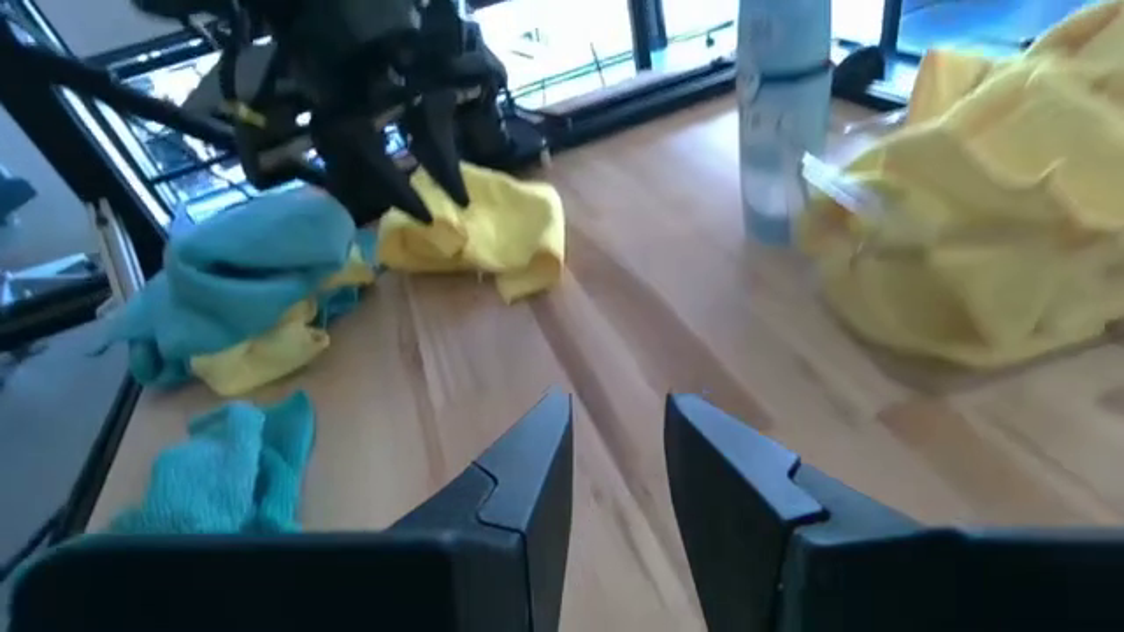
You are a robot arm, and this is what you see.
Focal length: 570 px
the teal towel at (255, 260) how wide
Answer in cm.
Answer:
about 8.4 cm
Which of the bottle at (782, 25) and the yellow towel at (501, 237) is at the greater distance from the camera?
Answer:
the yellow towel
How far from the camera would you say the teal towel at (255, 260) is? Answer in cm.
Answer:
about 41.1 cm
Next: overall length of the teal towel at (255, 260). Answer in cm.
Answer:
about 19.3 cm
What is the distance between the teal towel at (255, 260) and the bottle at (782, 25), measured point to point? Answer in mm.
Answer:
about 386 mm
